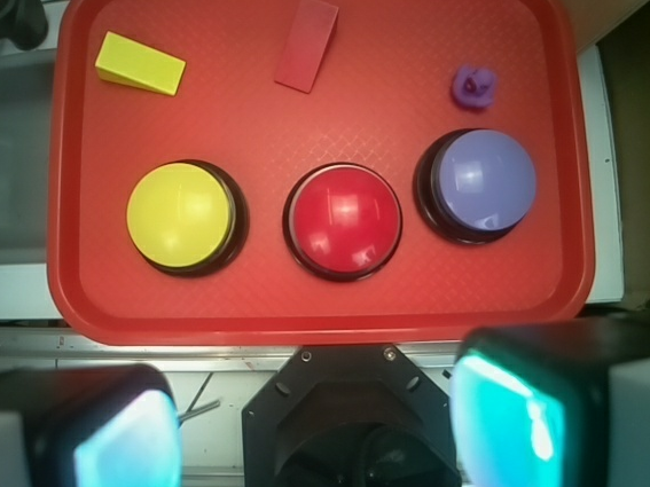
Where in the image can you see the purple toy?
[475,84]

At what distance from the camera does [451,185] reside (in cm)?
25.6

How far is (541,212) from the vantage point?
0.290m

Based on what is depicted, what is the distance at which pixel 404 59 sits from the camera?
293 millimetres

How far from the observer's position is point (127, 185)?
0.276 m

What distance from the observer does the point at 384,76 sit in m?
0.291

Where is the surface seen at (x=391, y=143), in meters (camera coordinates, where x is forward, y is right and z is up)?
(0.287, 0.050, 0.075)

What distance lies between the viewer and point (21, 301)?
279mm

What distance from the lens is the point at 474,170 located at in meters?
0.255

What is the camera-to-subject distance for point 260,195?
0.279 meters

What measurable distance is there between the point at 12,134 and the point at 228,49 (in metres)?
0.191

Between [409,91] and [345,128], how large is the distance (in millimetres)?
59

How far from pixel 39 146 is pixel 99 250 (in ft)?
0.345

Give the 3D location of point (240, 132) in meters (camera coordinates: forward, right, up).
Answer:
(0.282, -0.063, 0.083)

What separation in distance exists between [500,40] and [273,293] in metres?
0.271
